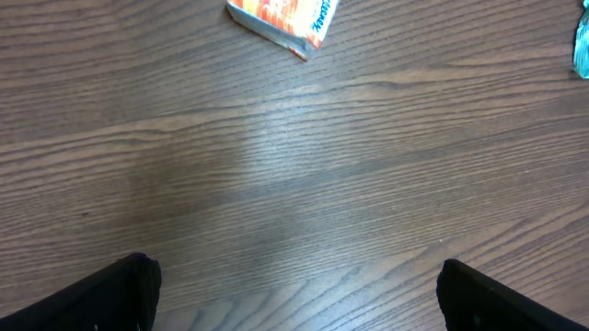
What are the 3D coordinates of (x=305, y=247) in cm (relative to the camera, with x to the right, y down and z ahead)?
(0.8, 7.0, 25.9)

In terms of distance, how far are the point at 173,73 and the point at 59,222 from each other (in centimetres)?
14.4

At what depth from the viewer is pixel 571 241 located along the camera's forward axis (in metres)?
0.306

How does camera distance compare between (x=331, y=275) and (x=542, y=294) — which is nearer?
(x=331, y=275)

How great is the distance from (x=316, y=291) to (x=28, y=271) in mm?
227

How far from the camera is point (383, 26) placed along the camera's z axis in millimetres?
258

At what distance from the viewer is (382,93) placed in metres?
0.261

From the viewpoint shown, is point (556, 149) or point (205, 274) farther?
point (556, 149)

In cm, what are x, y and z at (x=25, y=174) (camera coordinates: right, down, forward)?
(-20.2, 0.6, 22.1)

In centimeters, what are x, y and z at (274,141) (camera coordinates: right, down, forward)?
(-1.8, -2.1, 24.9)

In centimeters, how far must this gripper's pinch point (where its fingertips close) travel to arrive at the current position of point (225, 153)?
16.4

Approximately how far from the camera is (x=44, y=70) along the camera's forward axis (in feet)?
0.716

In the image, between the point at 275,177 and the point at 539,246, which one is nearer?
the point at 275,177

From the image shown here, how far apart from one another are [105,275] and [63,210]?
0.654 ft

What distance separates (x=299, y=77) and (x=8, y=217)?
0.807 feet

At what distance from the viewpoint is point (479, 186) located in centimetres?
28.3

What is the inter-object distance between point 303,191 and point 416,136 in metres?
0.114

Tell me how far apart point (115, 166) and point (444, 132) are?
0.281 m

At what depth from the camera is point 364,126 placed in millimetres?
261

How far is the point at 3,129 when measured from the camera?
0.710 ft

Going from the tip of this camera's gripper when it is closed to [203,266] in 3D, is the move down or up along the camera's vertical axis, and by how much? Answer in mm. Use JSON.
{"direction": "down", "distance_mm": 49}

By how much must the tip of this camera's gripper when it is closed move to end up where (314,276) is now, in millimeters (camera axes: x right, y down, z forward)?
(17, 63, 167)

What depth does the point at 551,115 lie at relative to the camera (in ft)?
0.956

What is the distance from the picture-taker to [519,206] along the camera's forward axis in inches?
11.51

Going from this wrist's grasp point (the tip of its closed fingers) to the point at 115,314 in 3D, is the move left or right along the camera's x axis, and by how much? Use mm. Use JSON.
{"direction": "left", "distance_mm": 48}
